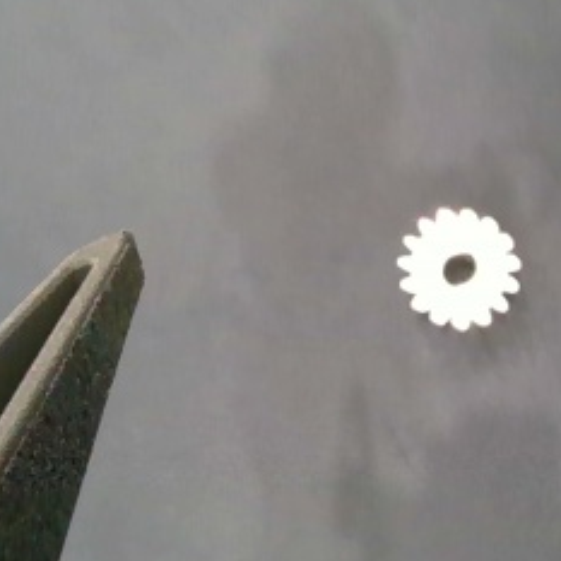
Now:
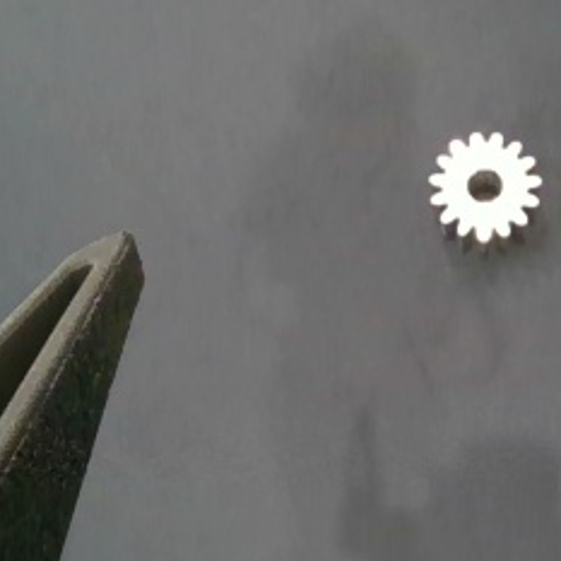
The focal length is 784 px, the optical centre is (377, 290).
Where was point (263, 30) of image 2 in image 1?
[216, 98]
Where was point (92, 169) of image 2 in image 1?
[43, 257]
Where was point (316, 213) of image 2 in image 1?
[283, 296]
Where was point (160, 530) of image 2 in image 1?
out of view
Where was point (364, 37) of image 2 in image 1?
[324, 103]
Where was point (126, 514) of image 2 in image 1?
out of view
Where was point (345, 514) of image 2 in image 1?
out of view
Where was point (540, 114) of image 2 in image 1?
[515, 180]
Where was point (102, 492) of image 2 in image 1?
out of view
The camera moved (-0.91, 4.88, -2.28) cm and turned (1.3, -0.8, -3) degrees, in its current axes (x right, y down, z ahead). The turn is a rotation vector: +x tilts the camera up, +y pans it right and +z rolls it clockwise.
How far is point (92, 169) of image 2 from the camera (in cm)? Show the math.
Same point in image 1: (43, 257)
Lens distortion: small
Corrected for the turn = (43, 257) rotated by (-1.3, 0.8, 3) degrees = (58, 258)
Shift in y = 258 - 169 = 89 px
Pixels from centre = 258 - 290 = -32 px
Depth = (focal length · move down - pixels from centre · move ahead) / shift = (784 · 4.88 - (-32) · (-2.28)) / 89 = (3825.92 - 72.96) / 89 = 3752.96 / 89 = 42.2 cm
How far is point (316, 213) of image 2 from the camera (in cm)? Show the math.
Same point in image 1: (283, 296)
Lens distortion: small
Corrected for the turn = (283, 296) rotated by (-1.3, 0.8, 3) degrees = (293, 309)
Shift in y = 309 - 213 = 96 px
Pixels from centre = 309 - 290 = 19 px
Depth = (focal length · move down - pixels from centre · move ahead) / shift = (784 · 4.88 - 19 · (-2.28)) / 96 = (3825.92 - (-43.32)) / 96 = 3869.24 / 96 = 40.3 cm
